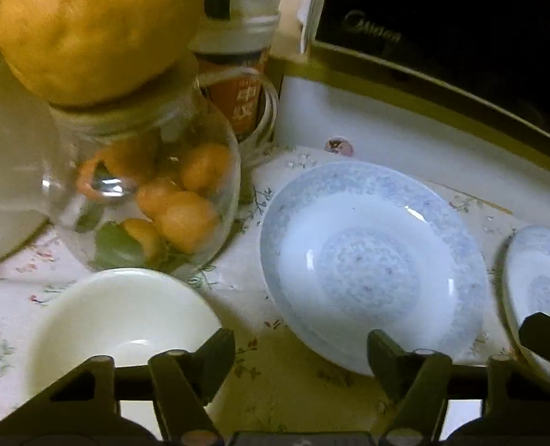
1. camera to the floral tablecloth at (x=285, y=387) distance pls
7.7 in.
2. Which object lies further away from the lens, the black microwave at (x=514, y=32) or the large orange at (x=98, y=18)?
The black microwave.
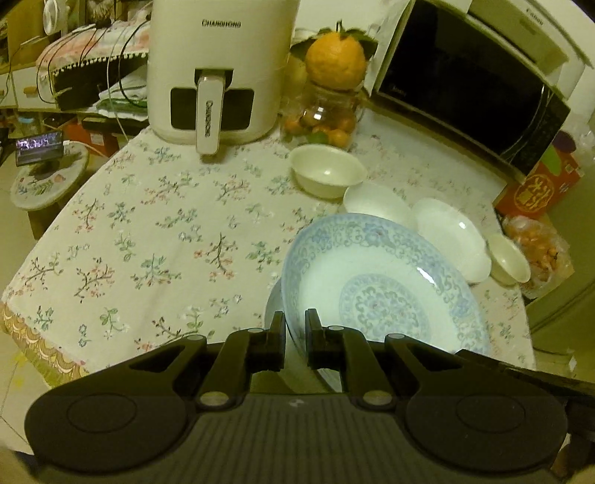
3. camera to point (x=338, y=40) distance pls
12.9 in.
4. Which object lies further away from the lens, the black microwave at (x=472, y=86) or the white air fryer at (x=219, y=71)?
The black microwave.
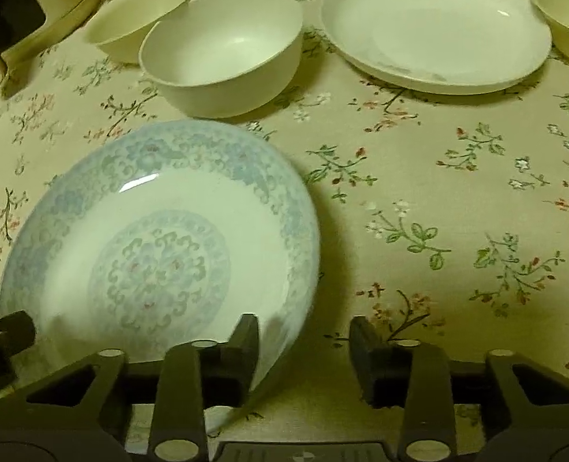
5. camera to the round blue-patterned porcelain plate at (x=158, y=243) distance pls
9.0 in.
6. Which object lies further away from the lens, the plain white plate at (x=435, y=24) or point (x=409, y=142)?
The plain white plate at (x=435, y=24).
